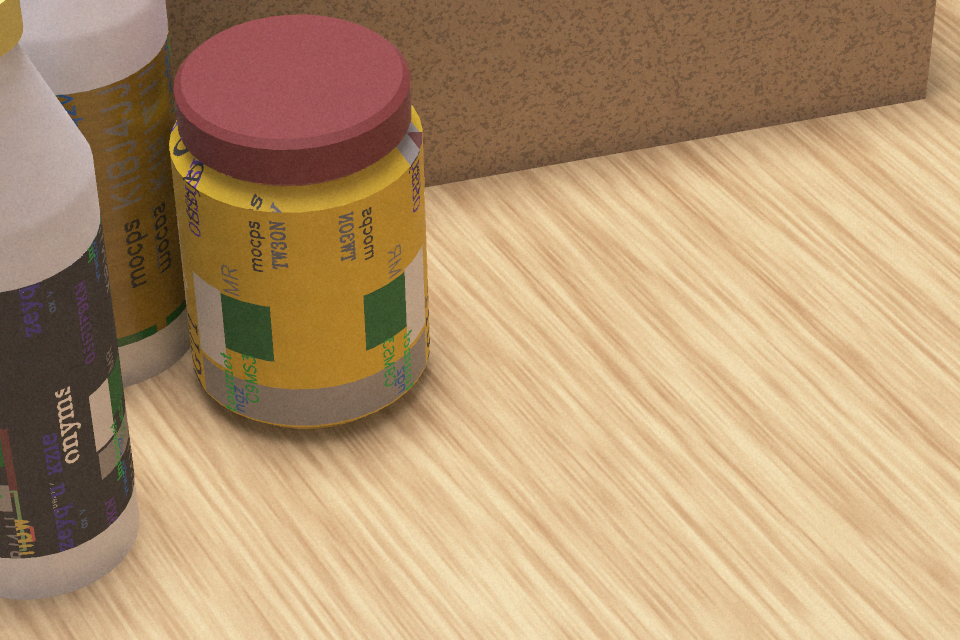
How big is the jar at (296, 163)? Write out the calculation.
Physical size ≈ 11.3 cm
Edge pixels: (291, 15), (307, 428)
Size in pixels = sqrt((307 - 291)^2 + (428 - 15)^2) = 413 px
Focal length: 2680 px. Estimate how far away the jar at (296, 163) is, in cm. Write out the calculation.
Depth = focal length * physical size / size in pixels = 2680 * 11.3 / 413 = 73.3 cm
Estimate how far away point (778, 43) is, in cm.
83.9
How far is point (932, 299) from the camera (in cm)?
78.9
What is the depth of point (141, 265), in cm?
74.2
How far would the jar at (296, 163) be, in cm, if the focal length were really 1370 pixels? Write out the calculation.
Depth = focal length * physical size / size in pixels = 1370 * 11.3 / 413 = 37.5 cm
